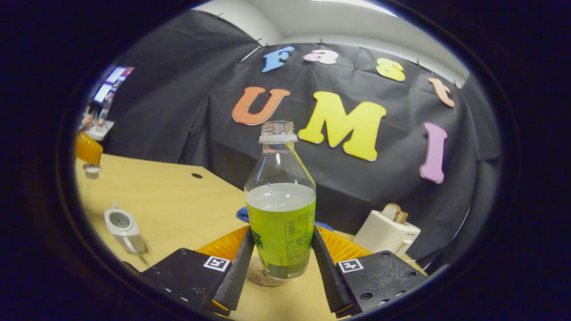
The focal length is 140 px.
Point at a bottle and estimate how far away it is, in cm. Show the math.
Pixel: (280, 184)
Edge pixels: (246, 199), (315, 199)
Span in the image = 315 - 246 = 69 px
Real span ≈ 5.6 cm
Depth = focal length · real span / span in the image = 140 · 5.6 / 69 = 11.4 cm
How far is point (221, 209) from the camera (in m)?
0.397
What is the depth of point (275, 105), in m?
0.744
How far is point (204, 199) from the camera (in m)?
0.415
